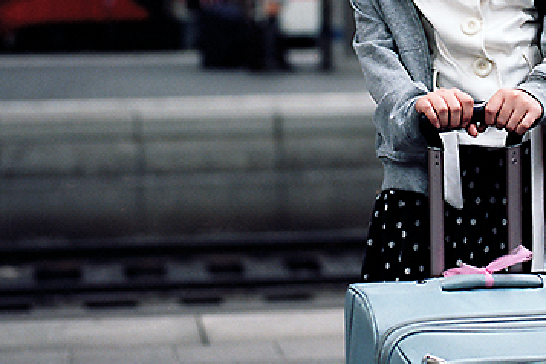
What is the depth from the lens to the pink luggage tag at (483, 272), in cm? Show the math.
Edges: (442, 279), (531, 257)
Real span across the view ≈ 15.2 cm
Apparent span = √((531 − 442)² + (279 − 257)²) = 92 px
Focal length ≈ 1500 px
Distance from the camera = focal length × real span ÷ apparent span = 1500 × 15.2 ÷ 92 = 247.8 cm
